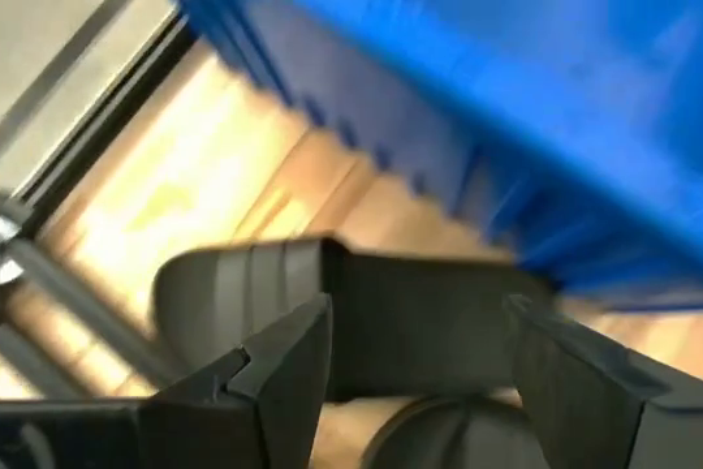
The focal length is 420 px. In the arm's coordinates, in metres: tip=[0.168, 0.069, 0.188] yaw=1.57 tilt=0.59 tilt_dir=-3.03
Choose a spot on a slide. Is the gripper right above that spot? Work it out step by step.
Slide: pixel (389, 325)
Going straight down, the gripper lands at: (417, 329)
Gap right in the picture ~ -0.017 m
Gap up in the picture ~ 0.004 m
Picture right, in the arm's axes = (cos(yaw), sin(yaw)) = (cos(1.57), sin(1.57)) = (0.001, 1.000)
Picture up, in the arm's axes = (-sin(yaw), cos(yaw)) = (-1.000, 0.001)
Move = gap right * picture right + gap up * picture up = -0.017 * (0.001, 1.000) + 0.004 * (-1.000, 0.001) = (-0.004, -0.017) m
New position = tip + move = (0.168, 0.069) + (-0.004, -0.017) = (0.164, 0.052) m
Distance to move = sqrt((-0.004)**2 + (-0.017)**2) = 0.017 m
Lined up (within 0.02 m)? 0.017 < 0.02, so yes
